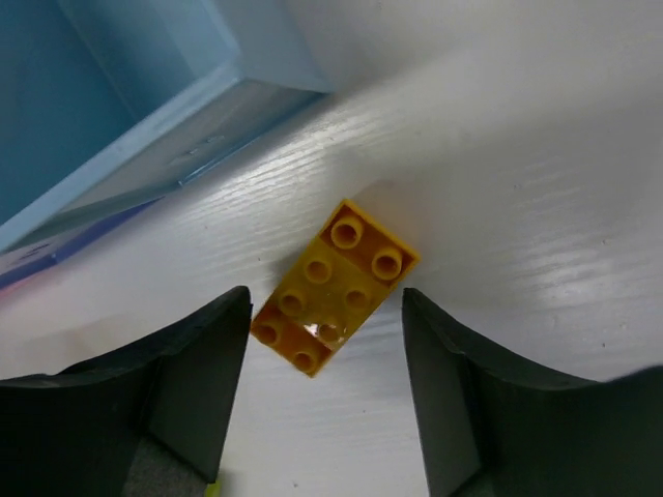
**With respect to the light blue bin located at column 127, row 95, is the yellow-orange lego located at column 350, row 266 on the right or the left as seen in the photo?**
Right.

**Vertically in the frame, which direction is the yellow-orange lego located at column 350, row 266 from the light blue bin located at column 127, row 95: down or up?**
Down.

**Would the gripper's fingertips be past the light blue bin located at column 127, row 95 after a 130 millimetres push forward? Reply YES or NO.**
YES.

